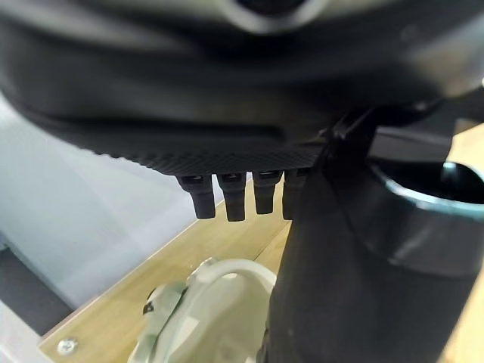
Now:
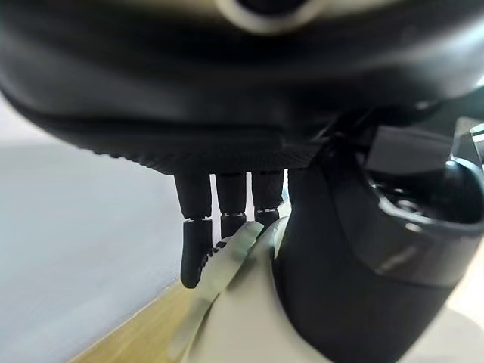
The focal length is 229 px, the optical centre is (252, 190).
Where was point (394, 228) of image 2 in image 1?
on the gripper
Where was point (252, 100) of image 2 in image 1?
on the gripper
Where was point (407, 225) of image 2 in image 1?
moved
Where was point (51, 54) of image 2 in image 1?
on the gripper
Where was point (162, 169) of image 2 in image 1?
on the gripper
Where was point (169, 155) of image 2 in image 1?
on the gripper
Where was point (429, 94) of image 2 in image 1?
on the gripper
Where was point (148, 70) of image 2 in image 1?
on the gripper
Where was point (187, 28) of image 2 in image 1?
on the gripper
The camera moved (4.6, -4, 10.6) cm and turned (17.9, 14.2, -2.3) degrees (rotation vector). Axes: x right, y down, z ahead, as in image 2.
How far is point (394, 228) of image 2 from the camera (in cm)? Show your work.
Match in image 1: it moves with the camera, so can't triangulate
Depth by eye ≈ 5.4 cm
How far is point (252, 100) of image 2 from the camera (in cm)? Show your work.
Match in image 1: it moves with the camera, so can't triangulate
Depth by eye ≈ 5.1 cm
